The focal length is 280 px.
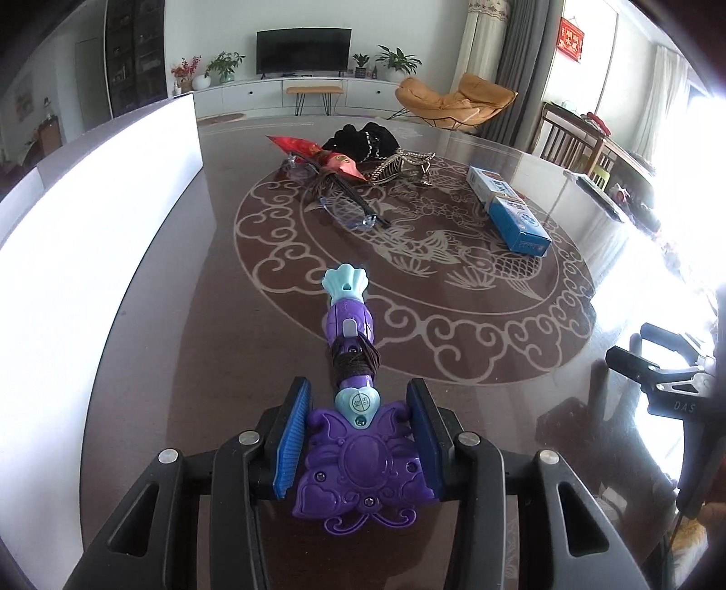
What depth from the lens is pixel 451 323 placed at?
0.491 ft

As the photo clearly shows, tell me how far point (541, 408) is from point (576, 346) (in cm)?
6.8

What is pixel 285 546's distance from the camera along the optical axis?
3.03 inches

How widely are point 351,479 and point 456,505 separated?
5.1 cm

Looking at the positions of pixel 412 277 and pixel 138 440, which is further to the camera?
pixel 412 277

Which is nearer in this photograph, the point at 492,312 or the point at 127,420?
the point at 127,420

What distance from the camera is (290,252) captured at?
0.17 meters

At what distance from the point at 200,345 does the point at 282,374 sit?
0.152 ft

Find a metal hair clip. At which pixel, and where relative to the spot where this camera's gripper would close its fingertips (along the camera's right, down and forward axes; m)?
(404, 166), offset (0.047, -0.181, 0.114)

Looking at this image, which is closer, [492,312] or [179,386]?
[179,386]

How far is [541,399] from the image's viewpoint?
12.4cm

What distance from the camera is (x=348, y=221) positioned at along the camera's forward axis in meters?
0.20

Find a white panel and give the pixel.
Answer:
(91, 227)

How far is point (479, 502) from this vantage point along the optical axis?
0.05 meters

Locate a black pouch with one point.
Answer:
(368, 136)

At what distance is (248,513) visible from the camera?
0.153 feet

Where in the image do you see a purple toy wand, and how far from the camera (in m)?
(352,318), 0.116 m

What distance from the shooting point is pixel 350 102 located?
1.98 m

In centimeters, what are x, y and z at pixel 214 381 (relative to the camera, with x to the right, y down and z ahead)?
(-6.6, 3.1, 11.5)

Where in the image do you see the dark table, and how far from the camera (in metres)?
(204, 363), 0.120 metres

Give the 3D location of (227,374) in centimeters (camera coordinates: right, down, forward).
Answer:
(-6.1, 2.8, 11.9)

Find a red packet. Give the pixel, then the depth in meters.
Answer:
(318, 154), 0.223 meters

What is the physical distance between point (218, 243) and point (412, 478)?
0.18m
